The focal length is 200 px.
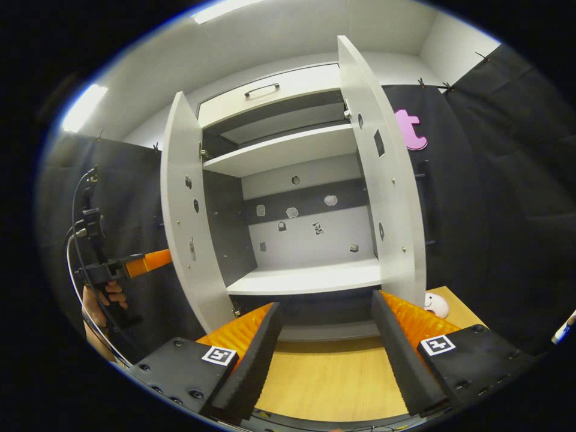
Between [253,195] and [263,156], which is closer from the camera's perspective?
[263,156]

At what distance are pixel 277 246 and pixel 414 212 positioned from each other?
25.93 inches

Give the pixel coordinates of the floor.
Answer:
[330,372]

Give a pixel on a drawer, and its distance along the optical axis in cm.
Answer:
(270, 90), 46.0 cm

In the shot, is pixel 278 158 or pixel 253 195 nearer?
pixel 278 158

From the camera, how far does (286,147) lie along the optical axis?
52.7cm

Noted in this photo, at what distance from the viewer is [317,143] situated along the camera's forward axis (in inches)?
20.67

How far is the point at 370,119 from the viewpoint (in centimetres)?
23.9

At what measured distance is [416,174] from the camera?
70.5cm

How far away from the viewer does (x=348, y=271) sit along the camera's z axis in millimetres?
554

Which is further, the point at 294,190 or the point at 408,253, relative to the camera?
the point at 294,190

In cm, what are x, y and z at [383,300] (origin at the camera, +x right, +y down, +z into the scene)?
(6.9, 7.2, 11.8)

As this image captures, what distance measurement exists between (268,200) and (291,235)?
0.624 ft

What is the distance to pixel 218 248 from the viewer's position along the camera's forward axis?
23.19 inches

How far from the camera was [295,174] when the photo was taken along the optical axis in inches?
29.56

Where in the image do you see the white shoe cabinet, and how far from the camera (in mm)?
[294,150], 564 mm

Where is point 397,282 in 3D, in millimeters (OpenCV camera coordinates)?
(177, 127, 261)

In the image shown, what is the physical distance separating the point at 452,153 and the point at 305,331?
1.084 meters

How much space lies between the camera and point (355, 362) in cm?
43.2

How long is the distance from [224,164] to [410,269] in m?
0.590
